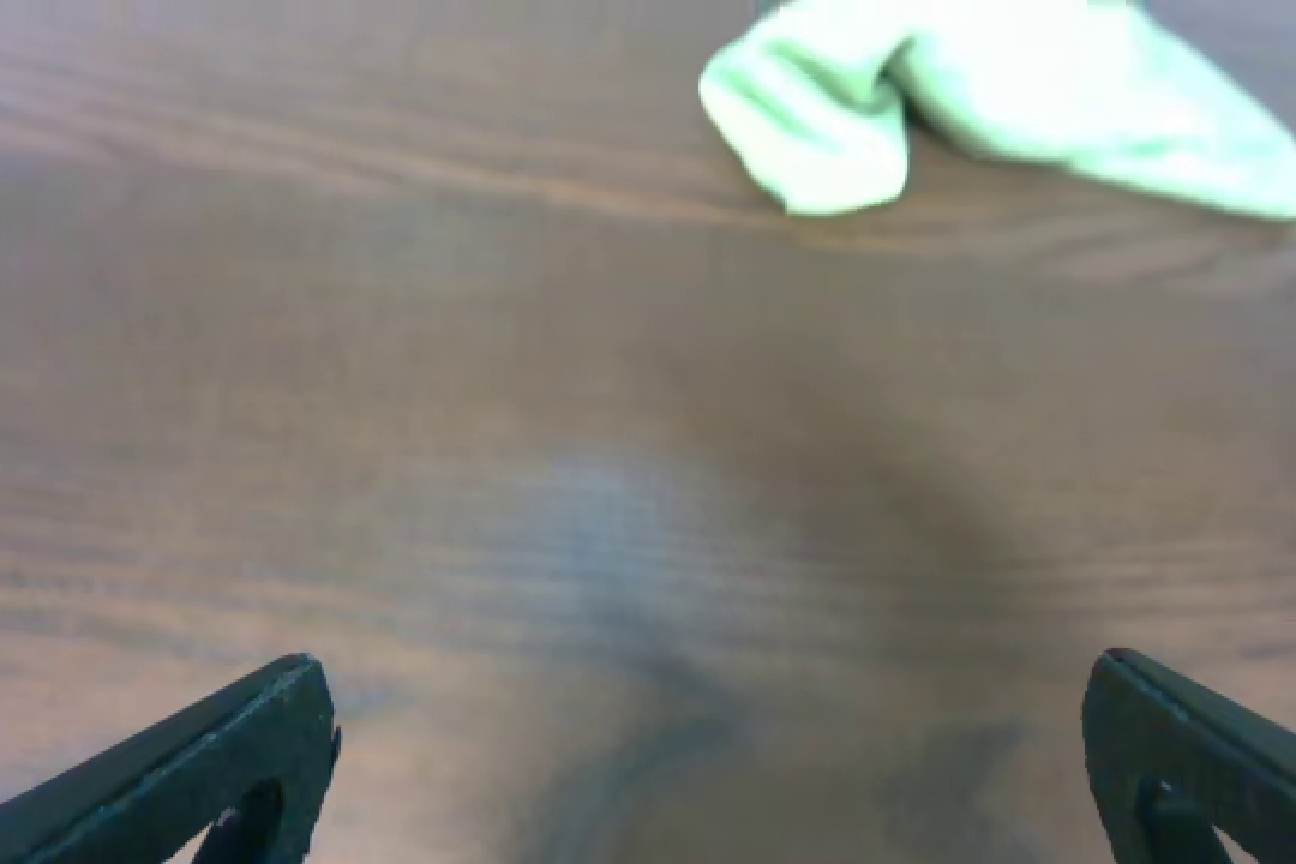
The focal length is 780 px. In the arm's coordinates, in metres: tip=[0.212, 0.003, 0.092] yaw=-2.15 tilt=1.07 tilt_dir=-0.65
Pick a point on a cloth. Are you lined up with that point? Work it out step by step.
Cloth: at (1052, 82)
Going straight down, the gripper lands at: (634, 845)
Offset right in the image ≈ 0.166 m
Offset up in the image ≈ 0.302 m
Image right, in the arm's axes = (cos(yaw), sin(yaw)) = (cos(-2.15), sin(-2.15)) = (-0.547, -0.837)
Image up, in the arm's axes = (-sin(yaw), cos(yaw)) = (0.837, -0.547)
Move = offset right × image right + offset up × image up = 0.166 × (-0.547, -0.837) + 0.302 × (0.837, -0.547) = (0.162, -0.304) m
Target = tip + move = (0.212, 0.003) + (0.162, -0.304) = (0.374, -0.301) m
Distance to move = √(0.162² + (-0.304)²) = 0.344 m
Lined up (within 0.02 m)? 0.344 ≥ 0.02, so no
